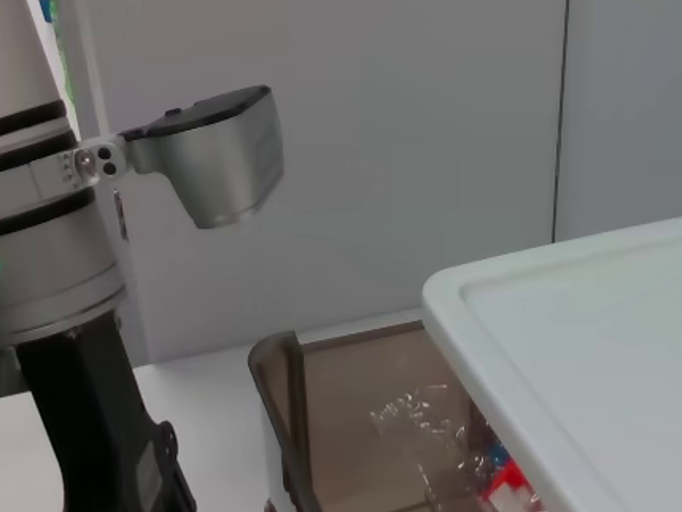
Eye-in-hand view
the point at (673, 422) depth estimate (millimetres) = 333
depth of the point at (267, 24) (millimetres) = 786
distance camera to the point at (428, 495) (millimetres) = 413
